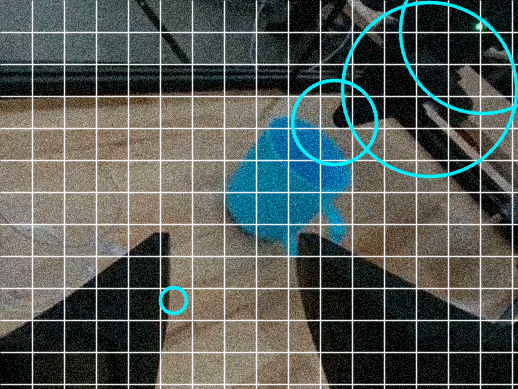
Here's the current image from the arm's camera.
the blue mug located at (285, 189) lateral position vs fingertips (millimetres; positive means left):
-63
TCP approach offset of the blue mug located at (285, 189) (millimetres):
243
